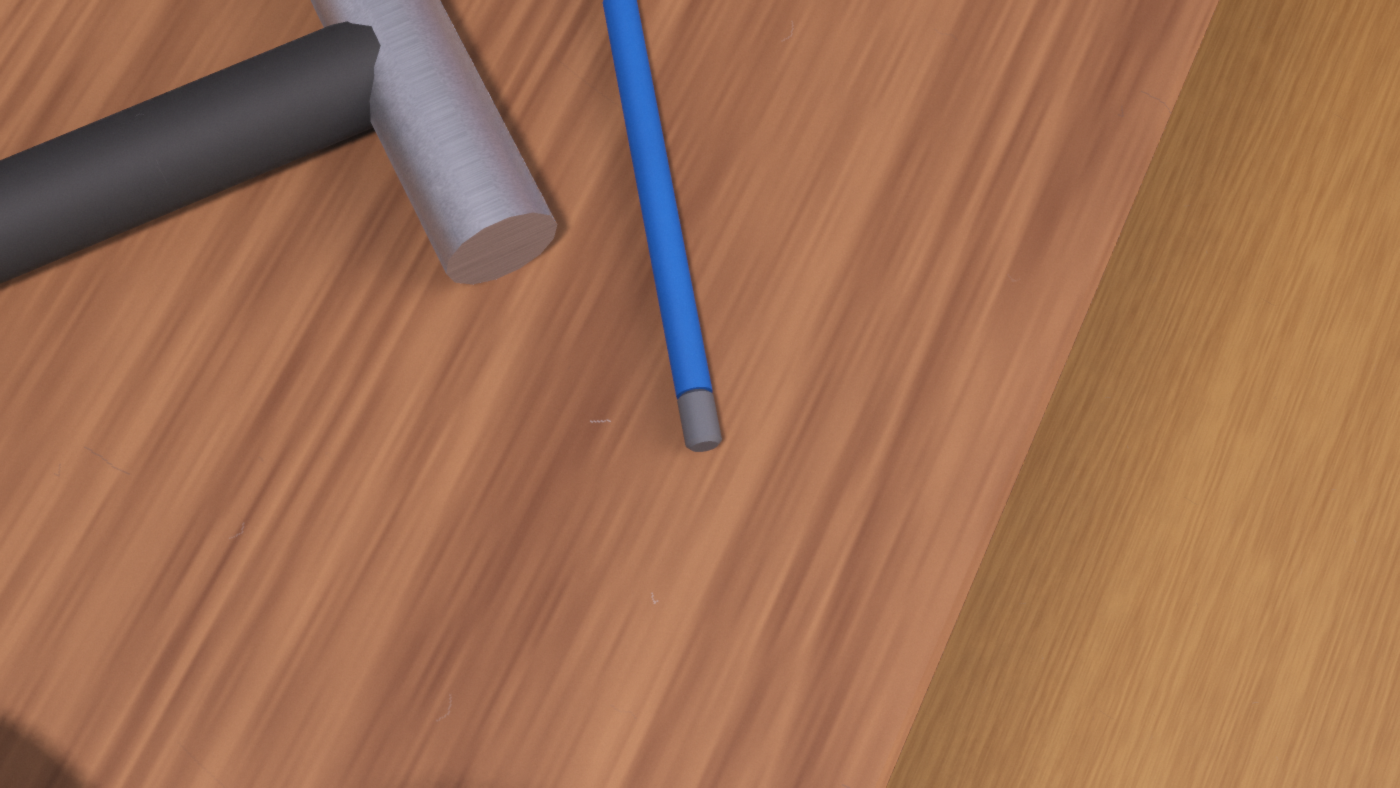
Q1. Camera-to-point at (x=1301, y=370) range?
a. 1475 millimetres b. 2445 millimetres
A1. a.

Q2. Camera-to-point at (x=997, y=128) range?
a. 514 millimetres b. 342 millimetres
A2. a.

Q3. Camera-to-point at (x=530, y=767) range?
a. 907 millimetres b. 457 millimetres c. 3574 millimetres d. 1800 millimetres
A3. b.

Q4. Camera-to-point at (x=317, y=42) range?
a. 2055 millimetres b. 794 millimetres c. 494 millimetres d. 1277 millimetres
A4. c.

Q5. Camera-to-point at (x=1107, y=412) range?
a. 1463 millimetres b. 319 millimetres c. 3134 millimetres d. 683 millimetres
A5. a.

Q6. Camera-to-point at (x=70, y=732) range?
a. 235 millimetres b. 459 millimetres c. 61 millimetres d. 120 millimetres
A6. b.

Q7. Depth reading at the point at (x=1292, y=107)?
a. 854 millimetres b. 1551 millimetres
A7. b.

